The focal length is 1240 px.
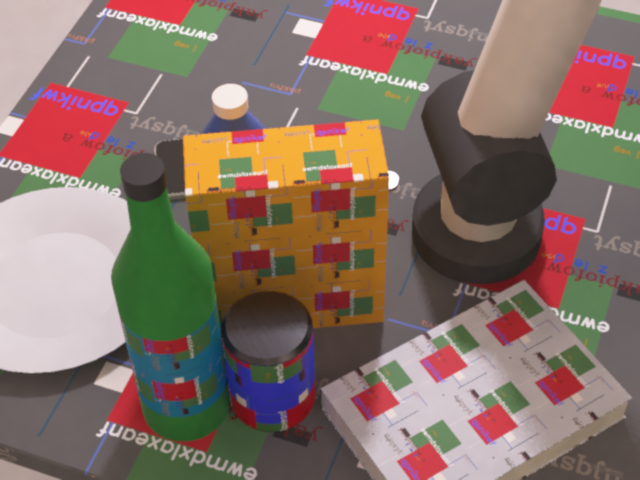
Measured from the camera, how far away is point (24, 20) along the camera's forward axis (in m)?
2.612

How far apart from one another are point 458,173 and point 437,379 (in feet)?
0.576

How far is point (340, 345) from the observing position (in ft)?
3.650

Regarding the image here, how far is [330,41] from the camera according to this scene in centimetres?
137.0

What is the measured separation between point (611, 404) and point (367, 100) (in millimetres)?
442

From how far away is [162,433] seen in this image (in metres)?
1.050

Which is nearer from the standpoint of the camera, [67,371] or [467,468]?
[467,468]

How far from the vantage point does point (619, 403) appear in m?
1.033

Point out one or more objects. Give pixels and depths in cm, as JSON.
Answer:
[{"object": "box", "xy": [294, 216], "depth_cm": 100.1}, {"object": "bottle", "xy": [168, 311], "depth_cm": 90.9}]

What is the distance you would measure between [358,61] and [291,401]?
1.532 feet

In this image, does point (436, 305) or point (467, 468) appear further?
point (436, 305)

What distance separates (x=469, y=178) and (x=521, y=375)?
6.82 inches

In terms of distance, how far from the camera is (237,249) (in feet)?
3.368

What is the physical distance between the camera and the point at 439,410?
103.1cm

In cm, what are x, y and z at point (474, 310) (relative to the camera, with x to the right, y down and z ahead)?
(13.7, 6.2, 109.6)

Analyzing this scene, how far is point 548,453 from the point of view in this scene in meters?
1.021

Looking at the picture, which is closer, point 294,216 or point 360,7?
point 294,216

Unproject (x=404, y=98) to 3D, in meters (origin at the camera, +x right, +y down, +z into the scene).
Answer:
(0.090, -0.150, 1.312)
